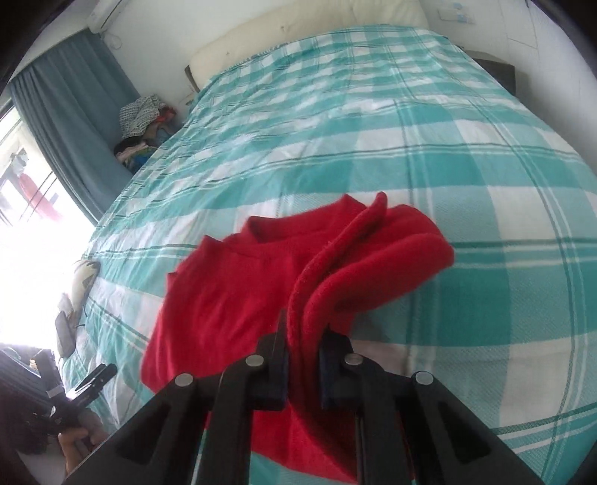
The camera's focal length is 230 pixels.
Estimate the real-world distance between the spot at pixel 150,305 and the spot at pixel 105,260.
46.5 cm
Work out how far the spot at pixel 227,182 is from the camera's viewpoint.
42.1 cm
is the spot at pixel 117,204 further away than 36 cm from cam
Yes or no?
yes
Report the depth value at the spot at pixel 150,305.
33.0 cm
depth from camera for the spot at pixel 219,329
23.2 cm
